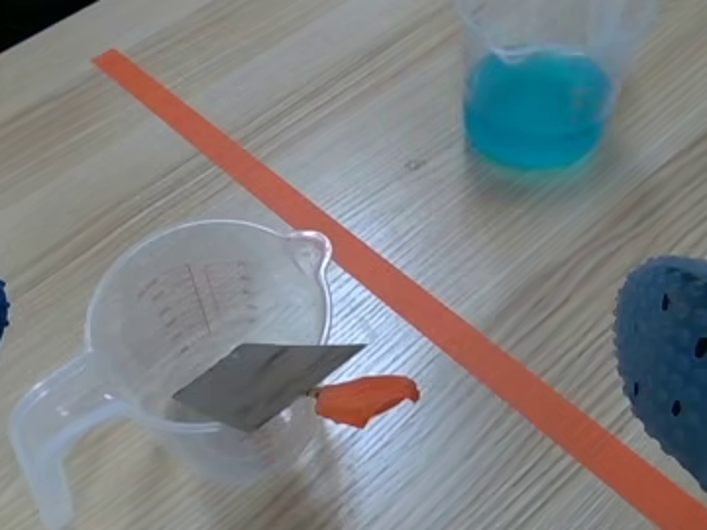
### What's the z-distance of the surface at [273, 179] from the camera?
Options: 1818 millimeters | 448 millimeters | 3663 millimeters | 902 millimeters
448 millimeters

### Tell me how far into the scene the surface at [258, 6] sits, measured from the camera.
Options: 558 millimeters | 329 millimeters | 946 millimeters | 1605 millimeters
558 millimeters

### What is the distance between the camera and the surface at [682, 438]?
Options: 305 millimeters | 104 millimeters | 523 millimeters | 178 millimeters
104 millimeters

